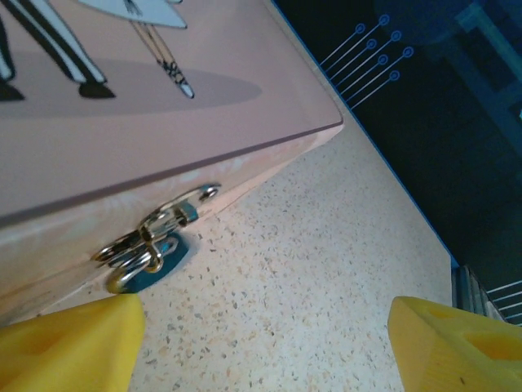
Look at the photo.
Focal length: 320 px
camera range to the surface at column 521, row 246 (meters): 0.54
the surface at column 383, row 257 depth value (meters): 0.33
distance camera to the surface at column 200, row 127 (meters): 0.09
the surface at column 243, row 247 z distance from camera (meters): 0.19
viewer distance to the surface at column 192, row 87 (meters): 0.09
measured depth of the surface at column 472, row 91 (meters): 0.53
